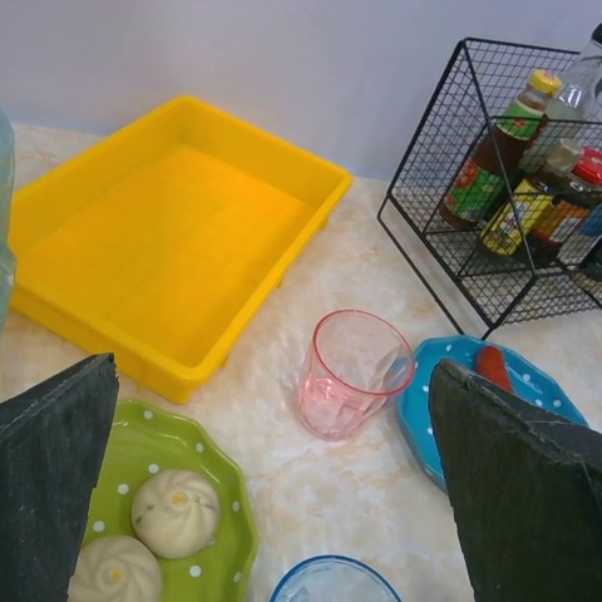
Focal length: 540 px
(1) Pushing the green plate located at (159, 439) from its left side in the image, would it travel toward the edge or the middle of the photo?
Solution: the middle
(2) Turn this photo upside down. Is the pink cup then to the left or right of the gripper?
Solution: left
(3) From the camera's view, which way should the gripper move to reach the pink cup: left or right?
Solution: right
